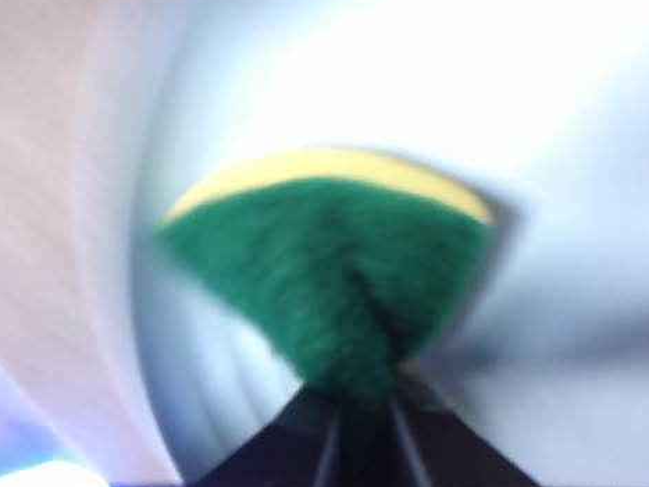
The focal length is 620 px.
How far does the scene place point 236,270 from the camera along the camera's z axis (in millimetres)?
154

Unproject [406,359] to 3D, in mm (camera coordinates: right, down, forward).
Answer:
(21, 29, 156)

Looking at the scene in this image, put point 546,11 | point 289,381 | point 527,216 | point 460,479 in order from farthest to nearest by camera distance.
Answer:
point 289,381
point 527,216
point 546,11
point 460,479

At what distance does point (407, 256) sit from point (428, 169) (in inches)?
0.93

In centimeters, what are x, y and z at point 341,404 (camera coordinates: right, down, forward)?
(0.3, 2.8, 10.8)

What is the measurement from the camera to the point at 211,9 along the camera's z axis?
14.8cm

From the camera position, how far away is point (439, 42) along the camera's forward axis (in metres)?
0.14

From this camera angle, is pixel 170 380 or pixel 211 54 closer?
pixel 211 54

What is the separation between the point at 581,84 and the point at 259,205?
0.08 metres

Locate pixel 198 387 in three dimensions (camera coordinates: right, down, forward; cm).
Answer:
(-3.9, 4.5, 19.9)

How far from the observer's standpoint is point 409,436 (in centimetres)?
9.3

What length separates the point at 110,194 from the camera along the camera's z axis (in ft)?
0.59

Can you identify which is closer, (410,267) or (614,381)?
(410,267)

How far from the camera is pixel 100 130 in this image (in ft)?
0.57

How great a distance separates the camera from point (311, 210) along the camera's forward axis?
148mm

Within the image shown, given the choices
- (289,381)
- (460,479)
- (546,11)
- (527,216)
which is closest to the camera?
(460,479)

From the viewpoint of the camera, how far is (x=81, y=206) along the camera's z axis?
0.18m

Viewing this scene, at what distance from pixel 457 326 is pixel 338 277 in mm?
45

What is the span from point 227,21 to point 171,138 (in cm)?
3.5

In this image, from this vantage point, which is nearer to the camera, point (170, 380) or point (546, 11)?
point (546, 11)

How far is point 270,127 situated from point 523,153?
63 mm

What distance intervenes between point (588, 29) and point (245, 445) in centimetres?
11.2

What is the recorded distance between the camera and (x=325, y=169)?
151 mm
